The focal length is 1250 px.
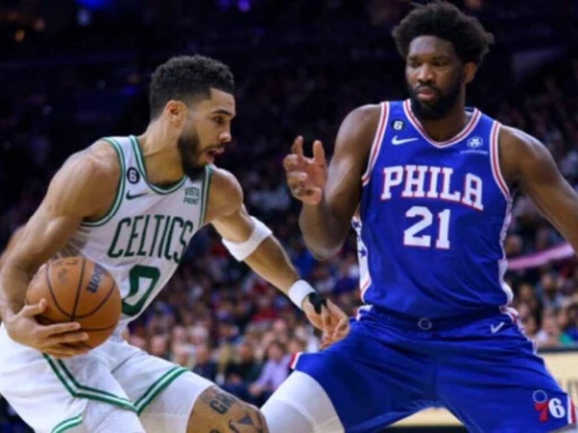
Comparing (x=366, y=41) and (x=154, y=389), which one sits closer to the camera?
(x=154, y=389)

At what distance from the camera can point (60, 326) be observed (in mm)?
4484

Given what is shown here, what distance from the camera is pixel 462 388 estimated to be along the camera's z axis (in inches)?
191

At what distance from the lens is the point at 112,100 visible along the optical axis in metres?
21.0

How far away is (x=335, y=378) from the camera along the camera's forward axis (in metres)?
4.91

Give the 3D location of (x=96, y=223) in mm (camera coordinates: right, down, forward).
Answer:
(-764, 28, 4969)

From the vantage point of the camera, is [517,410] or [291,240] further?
[291,240]

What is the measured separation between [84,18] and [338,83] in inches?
195

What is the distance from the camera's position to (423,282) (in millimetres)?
4934

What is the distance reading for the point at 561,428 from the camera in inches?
188

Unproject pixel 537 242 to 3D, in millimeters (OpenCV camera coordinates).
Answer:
(2538, 268, 12820)

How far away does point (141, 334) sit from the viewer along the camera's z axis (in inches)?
535

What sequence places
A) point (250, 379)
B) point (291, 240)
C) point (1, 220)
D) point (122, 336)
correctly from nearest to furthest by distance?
point (122, 336) < point (250, 379) < point (291, 240) < point (1, 220)

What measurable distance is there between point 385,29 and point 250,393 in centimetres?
789

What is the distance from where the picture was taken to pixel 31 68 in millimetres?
19469

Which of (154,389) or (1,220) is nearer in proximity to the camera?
(154,389)

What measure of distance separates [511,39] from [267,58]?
3.66 meters

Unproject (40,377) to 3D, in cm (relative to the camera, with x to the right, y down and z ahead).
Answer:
(-96, 62, 484)

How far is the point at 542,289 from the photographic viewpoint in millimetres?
11875

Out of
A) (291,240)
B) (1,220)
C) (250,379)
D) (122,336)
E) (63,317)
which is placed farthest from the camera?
(1,220)

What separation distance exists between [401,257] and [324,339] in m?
0.44

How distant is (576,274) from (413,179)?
764cm

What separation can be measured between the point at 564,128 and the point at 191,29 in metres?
6.41
